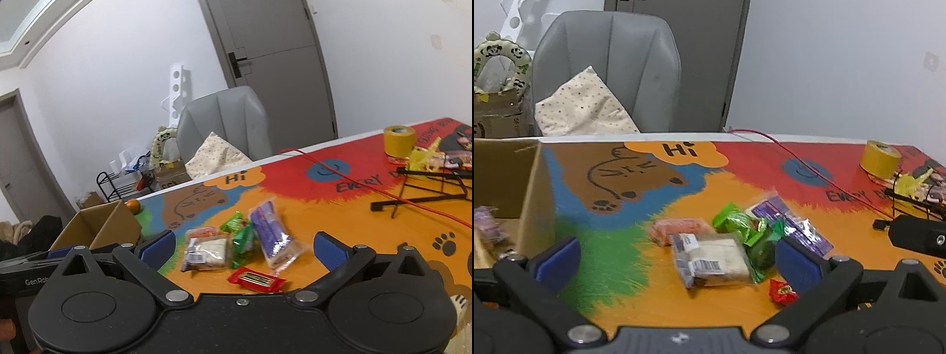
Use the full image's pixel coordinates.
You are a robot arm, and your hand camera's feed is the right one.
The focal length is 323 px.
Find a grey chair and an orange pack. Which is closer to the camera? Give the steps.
Grey chair: pixel (608, 70), depth ≈ 101.4 cm
Orange pack: pixel (679, 229), depth ≈ 33.3 cm
Comparison: 33.3 < 101.4
Closer to the camera: orange pack
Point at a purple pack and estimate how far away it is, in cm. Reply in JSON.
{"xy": [791, 221], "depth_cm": 34.8}
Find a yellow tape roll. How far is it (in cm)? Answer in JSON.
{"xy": [879, 158], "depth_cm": 53.6}
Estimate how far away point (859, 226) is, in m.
0.407
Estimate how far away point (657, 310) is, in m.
0.265
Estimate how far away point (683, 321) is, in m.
0.258
